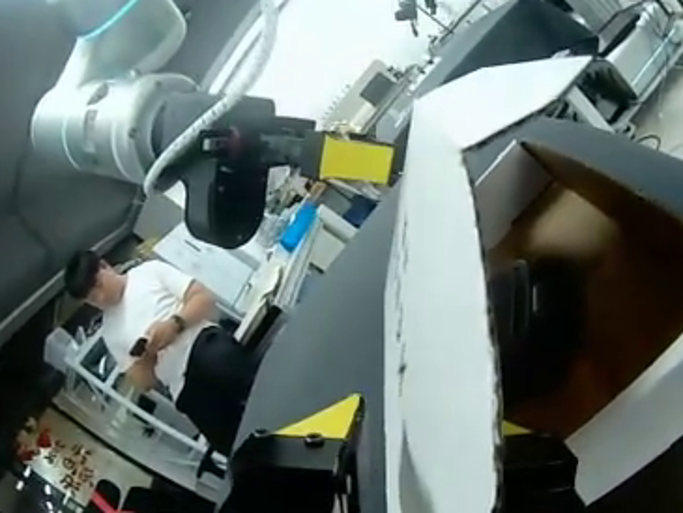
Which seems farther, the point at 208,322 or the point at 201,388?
the point at 208,322

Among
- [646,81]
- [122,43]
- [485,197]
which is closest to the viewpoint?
[485,197]

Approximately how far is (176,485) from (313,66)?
170.89 inches

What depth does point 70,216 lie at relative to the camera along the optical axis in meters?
3.42

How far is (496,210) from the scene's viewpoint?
261 millimetres

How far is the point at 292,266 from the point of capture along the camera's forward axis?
67.16 inches

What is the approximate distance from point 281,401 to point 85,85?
48.6 centimetres

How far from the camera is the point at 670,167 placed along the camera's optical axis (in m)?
0.15

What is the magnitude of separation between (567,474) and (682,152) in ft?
4.74

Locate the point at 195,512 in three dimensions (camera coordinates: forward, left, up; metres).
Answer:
(1.515, 0.751, -1.203)

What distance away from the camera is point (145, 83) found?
268mm

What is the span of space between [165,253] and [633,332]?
4196 millimetres

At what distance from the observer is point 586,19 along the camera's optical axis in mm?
1335

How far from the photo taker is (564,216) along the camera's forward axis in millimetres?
216

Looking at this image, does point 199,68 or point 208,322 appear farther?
point 199,68

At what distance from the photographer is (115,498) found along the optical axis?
57.33 inches

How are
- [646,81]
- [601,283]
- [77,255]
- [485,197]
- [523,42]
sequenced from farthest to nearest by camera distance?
[77,255]
[646,81]
[523,42]
[485,197]
[601,283]

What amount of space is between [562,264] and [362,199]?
4.11 m

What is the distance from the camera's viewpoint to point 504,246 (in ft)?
0.85

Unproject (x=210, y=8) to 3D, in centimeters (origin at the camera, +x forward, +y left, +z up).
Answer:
(358.9, 156.0, 271.6)

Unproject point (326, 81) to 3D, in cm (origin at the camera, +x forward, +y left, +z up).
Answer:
(417.7, 21.8, 197.8)

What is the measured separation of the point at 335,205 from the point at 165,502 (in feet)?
11.28

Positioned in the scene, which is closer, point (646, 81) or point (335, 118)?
point (646, 81)
